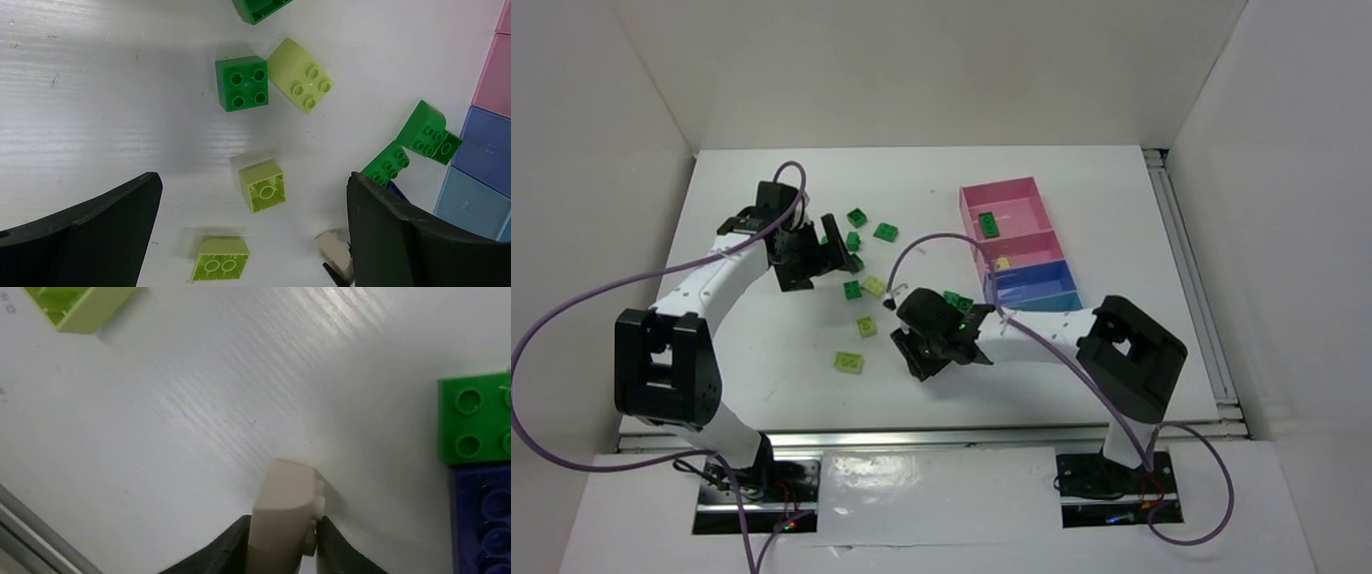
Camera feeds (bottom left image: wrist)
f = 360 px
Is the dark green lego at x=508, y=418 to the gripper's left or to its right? right
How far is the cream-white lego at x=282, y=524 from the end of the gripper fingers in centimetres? approximately 3.3 centimeters
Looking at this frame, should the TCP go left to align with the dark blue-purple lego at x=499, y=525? no
